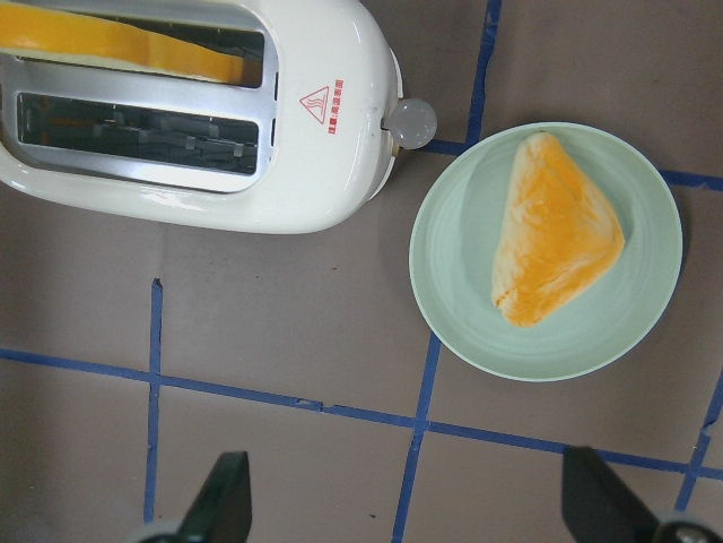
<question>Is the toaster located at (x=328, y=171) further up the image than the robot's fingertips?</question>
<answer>yes</answer>
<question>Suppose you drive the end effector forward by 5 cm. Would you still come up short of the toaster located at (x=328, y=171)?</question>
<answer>yes</answer>
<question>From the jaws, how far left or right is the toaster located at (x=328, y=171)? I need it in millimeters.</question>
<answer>left by 30 mm</answer>
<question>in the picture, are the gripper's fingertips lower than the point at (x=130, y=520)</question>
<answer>no</answer>
